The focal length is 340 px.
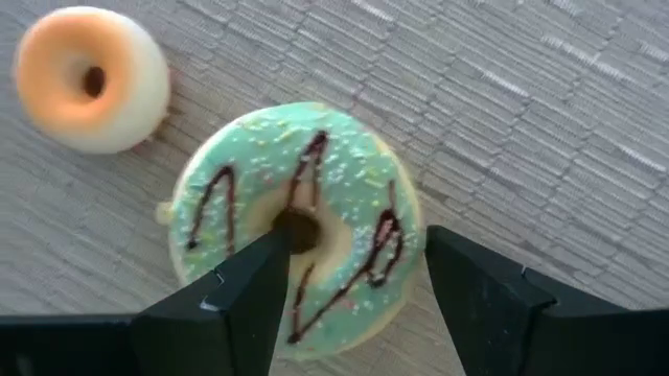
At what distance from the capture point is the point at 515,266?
0.248 ft

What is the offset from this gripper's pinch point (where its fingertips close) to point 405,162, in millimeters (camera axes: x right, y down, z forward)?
(17, -28, 17)

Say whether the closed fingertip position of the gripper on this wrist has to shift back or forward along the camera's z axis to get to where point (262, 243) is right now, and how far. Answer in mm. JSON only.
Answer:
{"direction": "back", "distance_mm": 20}

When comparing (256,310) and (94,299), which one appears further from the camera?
(94,299)

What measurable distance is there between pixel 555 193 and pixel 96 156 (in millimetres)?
177

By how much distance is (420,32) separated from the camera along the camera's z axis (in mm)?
122

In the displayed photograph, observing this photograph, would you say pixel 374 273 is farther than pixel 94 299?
No

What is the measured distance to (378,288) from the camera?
10.3 centimetres

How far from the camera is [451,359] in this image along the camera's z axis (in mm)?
132

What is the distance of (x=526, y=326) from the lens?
62 millimetres

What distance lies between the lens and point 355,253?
0.103 meters

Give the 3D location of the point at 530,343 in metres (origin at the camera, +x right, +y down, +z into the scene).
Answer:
(0.036, 0.028, 0.061)

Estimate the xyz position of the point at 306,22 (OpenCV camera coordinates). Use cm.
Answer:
(-0.9, -6.1, 12.4)

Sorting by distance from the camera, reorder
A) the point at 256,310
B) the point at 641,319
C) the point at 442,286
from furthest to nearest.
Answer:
the point at 442,286 → the point at 256,310 → the point at 641,319

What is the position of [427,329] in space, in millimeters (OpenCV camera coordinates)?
(37, 55, 131)

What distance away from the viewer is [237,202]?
0.338 feet

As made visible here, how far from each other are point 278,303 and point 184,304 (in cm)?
3.3

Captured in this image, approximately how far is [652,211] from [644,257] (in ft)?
0.056

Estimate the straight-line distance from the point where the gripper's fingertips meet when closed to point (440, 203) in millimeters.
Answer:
37

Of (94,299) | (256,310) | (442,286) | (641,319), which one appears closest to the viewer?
(641,319)

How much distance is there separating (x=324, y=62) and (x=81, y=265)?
0.129 m

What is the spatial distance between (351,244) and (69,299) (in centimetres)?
12.5

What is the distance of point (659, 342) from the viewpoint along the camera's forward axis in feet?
0.131

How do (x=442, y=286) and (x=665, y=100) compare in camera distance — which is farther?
(x=665, y=100)

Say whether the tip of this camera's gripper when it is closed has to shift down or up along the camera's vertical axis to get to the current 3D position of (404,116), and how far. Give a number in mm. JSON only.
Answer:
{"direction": "up", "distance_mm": 45}

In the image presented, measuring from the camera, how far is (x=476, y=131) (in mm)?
124

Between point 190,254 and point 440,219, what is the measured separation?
0.088 meters
